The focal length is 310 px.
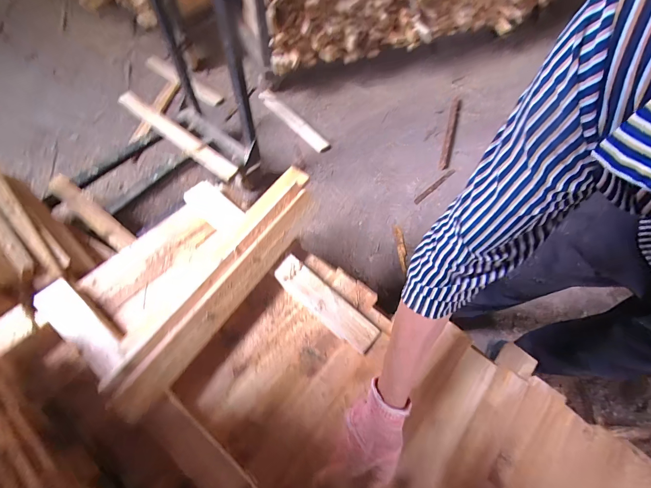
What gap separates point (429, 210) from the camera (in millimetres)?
1281

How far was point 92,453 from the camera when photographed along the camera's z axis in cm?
49.2

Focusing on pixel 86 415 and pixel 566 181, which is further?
pixel 86 415

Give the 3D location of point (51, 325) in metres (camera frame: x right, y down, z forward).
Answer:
(-0.486, 0.144, 0.557)

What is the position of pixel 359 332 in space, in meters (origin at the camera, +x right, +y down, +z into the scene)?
(0.062, 0.160, 0.569)

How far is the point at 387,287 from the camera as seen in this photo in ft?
3.612

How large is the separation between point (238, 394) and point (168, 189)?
3.427ft

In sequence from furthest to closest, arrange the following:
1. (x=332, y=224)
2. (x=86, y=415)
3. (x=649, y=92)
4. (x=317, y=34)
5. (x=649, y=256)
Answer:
1. (x=317, y=34)
2. (x=332, y=224)
3. (x=86, y=415)
4. (x=649, y=256)
5. (x=649, y=92)

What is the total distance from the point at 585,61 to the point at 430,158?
129.1 cm

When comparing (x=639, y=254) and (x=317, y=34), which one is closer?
(x=639, y=254)

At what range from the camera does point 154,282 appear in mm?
643

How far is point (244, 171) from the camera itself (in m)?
1.186

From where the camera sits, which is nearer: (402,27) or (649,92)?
(649,92)

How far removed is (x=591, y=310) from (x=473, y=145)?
82.3 centimetres

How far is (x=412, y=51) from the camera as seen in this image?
5.010ft

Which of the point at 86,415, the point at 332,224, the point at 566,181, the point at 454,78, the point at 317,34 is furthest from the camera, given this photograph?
the point at 454,78

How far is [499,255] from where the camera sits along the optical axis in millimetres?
326

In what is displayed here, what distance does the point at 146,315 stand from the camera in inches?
24.96

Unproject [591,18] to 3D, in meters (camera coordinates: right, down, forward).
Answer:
(0.145, -0.123, 0.171)

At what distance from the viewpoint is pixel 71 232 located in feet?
2.933

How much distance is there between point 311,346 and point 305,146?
3.405 ft

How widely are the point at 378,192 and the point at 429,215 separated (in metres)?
0.226

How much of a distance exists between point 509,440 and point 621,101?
49.2 centimetres
